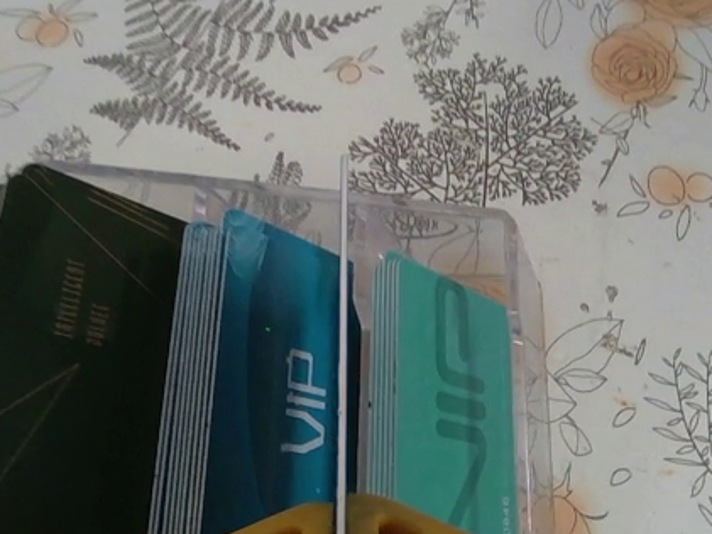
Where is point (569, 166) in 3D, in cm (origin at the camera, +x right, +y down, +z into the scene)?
(6.4, -3.0, 20.4)

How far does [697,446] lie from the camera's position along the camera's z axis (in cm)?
17.6

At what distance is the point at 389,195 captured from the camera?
0.654ft

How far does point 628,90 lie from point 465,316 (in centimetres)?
10.8

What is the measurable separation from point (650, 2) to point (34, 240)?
0.207 m

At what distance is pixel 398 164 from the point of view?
20.3 cm

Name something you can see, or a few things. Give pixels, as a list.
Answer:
- credit card [344,305]

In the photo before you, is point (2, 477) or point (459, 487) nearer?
point (2, 477)

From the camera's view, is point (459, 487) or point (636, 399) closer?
point (459, 487)

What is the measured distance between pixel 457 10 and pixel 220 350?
154 millimetres

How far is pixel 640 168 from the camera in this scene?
0.204 metres

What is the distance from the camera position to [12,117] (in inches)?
8.14

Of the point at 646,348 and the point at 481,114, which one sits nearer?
the point at 646,348

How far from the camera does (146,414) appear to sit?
12.3 cm

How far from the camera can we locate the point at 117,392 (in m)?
0.120

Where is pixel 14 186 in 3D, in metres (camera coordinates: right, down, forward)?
(-0.061, -0.014, 0.116)

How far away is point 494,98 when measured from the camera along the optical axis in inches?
8.34
